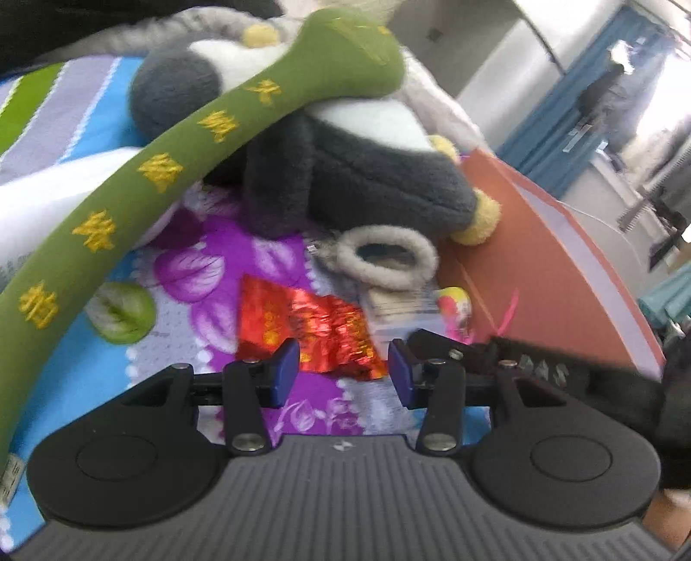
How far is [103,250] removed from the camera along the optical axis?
3.78 inches

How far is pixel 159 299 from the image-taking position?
0.496ft

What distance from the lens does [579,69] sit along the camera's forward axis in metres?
1.490

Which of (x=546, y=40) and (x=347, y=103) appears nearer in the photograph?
(x=347, y=103)

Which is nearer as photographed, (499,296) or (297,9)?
(499,296)

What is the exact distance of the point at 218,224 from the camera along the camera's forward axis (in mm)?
207

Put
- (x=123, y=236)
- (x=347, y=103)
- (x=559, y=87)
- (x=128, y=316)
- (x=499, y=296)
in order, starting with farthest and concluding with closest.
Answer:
1. (x=559, y=87)
2. (x=499, y=296)
3. (x=347, y=103)
4. (x=128, y=316)
5. (x=123, y=236)

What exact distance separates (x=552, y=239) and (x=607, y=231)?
2.200 m

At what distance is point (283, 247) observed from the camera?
225mm

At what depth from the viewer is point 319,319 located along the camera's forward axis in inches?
7.81

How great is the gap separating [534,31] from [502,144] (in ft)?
3.149

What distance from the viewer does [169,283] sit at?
0.525ft

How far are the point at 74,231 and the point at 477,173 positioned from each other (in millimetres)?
307

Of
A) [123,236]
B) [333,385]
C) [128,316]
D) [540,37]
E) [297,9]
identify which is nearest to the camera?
[123,236]

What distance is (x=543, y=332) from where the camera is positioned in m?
0.214

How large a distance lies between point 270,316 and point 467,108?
2015 millimetres

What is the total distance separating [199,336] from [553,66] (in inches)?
98.72

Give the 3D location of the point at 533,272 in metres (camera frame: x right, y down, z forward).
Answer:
(0.151, 0.001, 0.227)

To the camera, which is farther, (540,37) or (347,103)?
(540,37)

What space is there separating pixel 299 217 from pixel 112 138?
0.568 ft

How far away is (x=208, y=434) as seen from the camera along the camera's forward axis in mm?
122

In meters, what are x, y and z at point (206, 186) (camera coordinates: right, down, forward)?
(-0.100, -0.062, 0.214)

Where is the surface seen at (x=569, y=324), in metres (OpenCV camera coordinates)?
(0.168, 0.040, 0.196)
